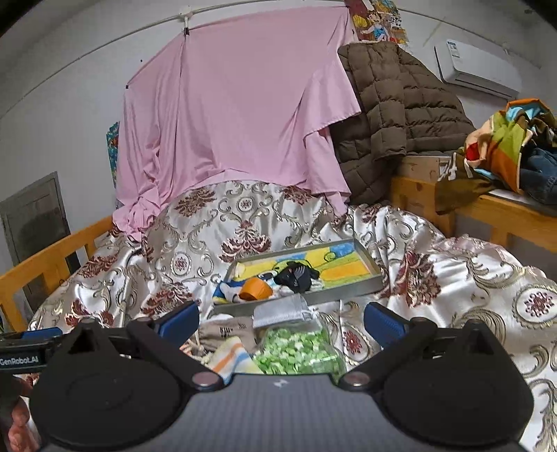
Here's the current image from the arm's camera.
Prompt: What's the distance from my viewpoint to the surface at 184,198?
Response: 94.7 centimetres

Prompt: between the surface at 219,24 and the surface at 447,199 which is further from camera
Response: The surface at 219,24

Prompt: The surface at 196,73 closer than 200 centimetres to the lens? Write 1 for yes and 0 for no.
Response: 1

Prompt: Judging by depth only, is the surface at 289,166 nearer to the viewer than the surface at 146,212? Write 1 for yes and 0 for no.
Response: 0

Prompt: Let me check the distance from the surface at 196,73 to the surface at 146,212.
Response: 75.2 centimetres

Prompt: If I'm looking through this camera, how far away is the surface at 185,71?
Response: 105.2 centimetres

